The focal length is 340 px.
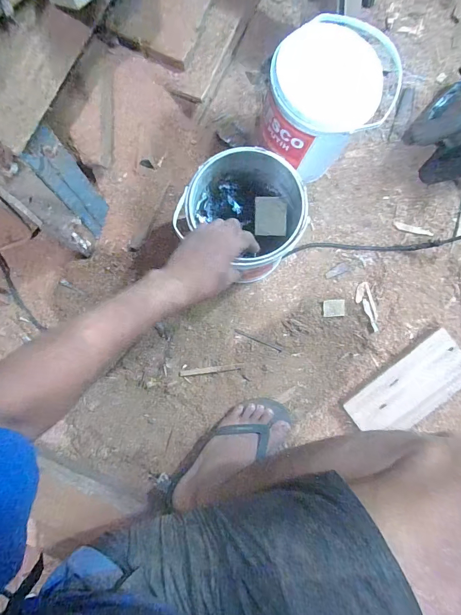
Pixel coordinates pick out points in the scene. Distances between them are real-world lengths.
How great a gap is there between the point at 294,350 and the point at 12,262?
0.609 m

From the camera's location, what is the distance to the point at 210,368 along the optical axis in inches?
26.62

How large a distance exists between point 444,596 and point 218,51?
0.836m

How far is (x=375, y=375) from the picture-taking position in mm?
667

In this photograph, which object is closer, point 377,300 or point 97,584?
point 97,584

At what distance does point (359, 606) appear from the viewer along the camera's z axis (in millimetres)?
250

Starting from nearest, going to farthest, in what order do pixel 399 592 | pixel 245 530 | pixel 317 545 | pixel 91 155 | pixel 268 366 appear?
pixel 399 592
pixel 317 545
pixel 245 530
pixel 91 155
pixel 268 366

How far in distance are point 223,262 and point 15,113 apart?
0.278 metres

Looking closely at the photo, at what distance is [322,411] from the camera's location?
0.677 metres

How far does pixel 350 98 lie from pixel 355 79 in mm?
39

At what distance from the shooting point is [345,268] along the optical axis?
0.693 m

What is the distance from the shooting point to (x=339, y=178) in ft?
2.444

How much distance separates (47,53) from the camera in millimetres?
366

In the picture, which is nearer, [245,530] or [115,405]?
[245,530]

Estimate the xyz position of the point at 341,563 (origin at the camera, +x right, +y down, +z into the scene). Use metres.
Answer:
(0.087, 0.200, 0.263)

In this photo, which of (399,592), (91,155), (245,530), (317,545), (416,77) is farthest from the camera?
(416,77)

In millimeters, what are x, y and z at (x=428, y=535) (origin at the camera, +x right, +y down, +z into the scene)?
(147, 169, 249)

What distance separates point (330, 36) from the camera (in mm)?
560

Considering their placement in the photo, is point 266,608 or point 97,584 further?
point 97,584

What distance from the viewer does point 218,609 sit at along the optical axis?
0.304 meters

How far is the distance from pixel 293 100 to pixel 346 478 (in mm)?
529

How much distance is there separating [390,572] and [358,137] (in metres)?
0.777

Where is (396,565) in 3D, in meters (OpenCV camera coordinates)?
(0.122, 0.190, 0.248)
